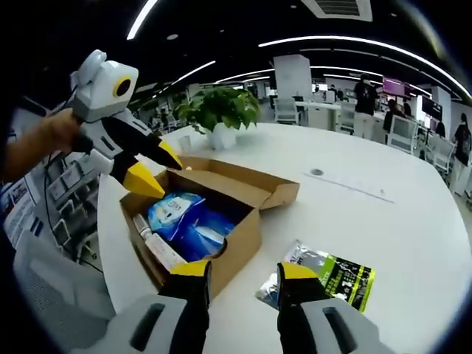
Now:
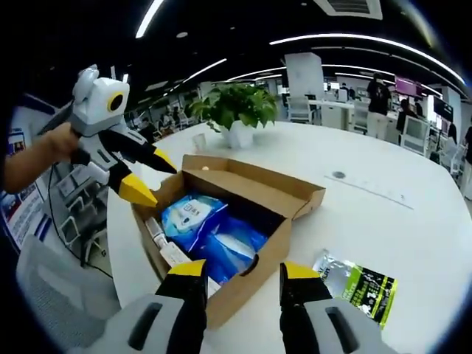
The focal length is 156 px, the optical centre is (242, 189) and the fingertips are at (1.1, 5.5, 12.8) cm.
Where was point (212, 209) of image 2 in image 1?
[191, 203]
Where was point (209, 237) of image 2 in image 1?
[189, 228]
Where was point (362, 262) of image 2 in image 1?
[336, 252]
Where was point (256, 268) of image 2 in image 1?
[226, 252]
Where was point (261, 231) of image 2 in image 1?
[232, 221]
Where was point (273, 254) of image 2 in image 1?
[244, 241]
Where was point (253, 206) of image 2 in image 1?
[227, 199]
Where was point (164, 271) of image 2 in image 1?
[148, 259]
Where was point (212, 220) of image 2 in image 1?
[190, 213]
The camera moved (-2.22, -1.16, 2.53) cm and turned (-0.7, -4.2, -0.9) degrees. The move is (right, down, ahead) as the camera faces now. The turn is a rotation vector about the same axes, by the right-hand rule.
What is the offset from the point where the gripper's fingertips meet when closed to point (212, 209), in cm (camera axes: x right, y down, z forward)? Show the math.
In image 1: (191, 203)
Lens distortion: small
Corrected for the turn = (191, 203) rotated by (0.7, 4.2, 0.9) degrees = (203, 200)
Disparity in x = 203 − 212 = -9 px, too small to triangulate
Depth ≈ 24.5 cm
Right of the camera = (x − centre x) × depth / focal length = (212 − 242) × 24.5 / 156 = -4.7 cm
Down from the camera = (y − centre y) × depth / focal length = (209 − 189) × 24.5 / 156 = 3.1 cm
From the fingertips = (right, down, depth) − fingertips = (-4.7, 3.1, 24.5) − (1.1, 5.5, 12.8) = (-5.8, -2.4, 11.7) cm
If I closed now, would that point be between the fingertips? no
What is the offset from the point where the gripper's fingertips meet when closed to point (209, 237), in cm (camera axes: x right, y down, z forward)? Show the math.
In image 1: (189, 228)
Lens distortion: too large to triangulate
Depth ≈ 21.5 cm
Right of the camera ≈ -4.8 cm
Down from the camera ≈ 6.8 cm
From the fingertips = (right, down, depth) − fingertips = (-4.8, 6.8, 21.5) − (1.1, 5.5, 12.8) = (-5.9, 1.3, 8.7) cm
If I closed now, would that point be between the fingertips? no
